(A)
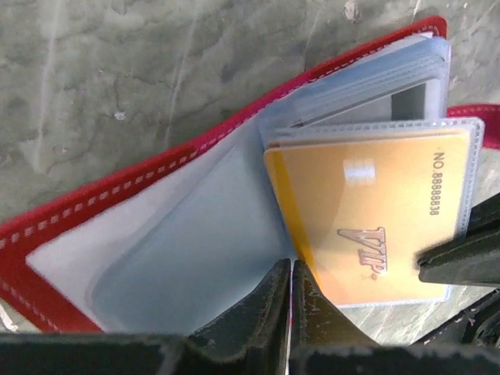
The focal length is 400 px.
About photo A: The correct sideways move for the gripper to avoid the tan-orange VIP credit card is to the left.
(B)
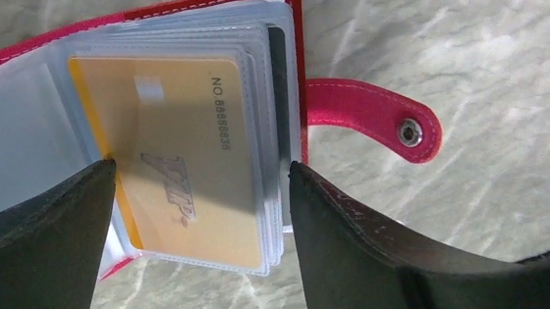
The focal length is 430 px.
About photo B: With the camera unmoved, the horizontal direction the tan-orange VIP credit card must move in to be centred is right.
